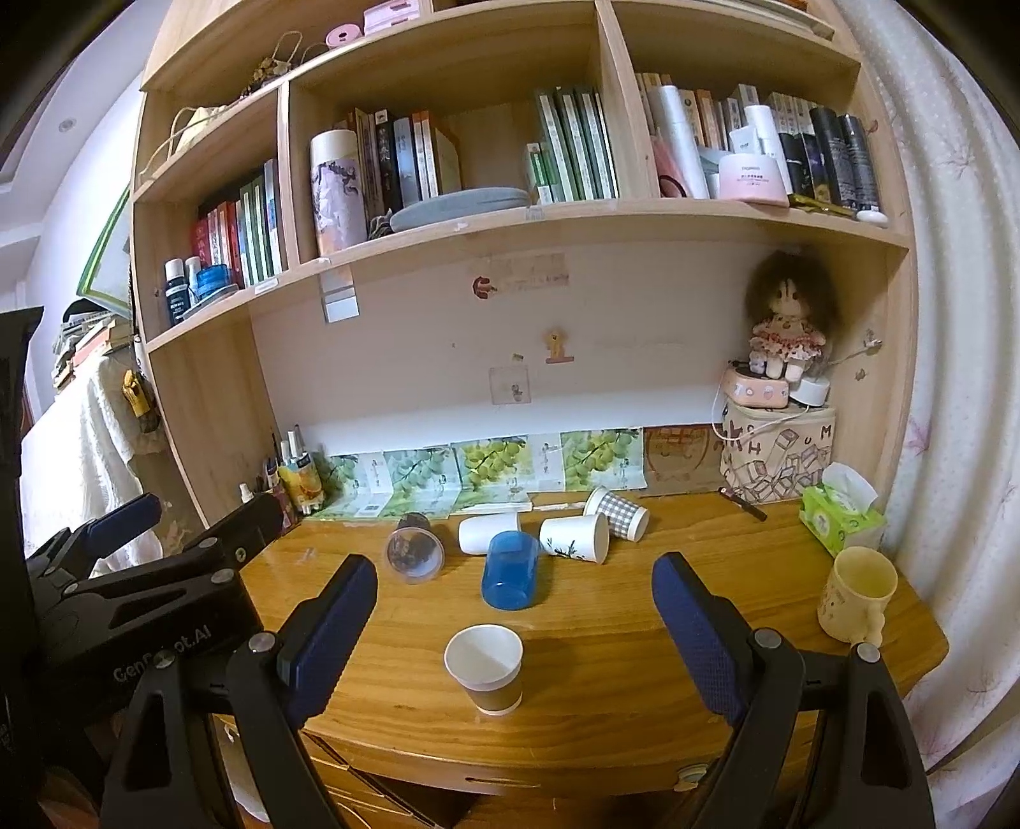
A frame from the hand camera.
<question>Would the paper cup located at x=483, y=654 have a bigger row number than the doll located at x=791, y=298 in an image array where row 0 is the top?</question>
<answer>yes</answer>
<question>Would a negative result for the width of the paper cup minus the width of the doll indicate a calculation mistake?</question>
<answer>no</answer>
<question>Which way, right or left, should the view swing so the shot moves off the green tissue pack and onto the paper cup?</question>
<answer>left</answer>
<question>If a bug swapped left and right in a detector, which object would it wrongly call the left one, the green tissue pack or the blue tumbler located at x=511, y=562?</question>
<answer>the green tissue pack</answer>
<question>If a sideways scanning beam hits the doll after the paper cup, is it travelling toward the right or left?</question>
<answer>right</answer>
<question>Scanned at equal distance, which of the paper cup or the doll would fill more pixels of a time-of-flight sensor's image?</question>
<answer>the doll</answer>
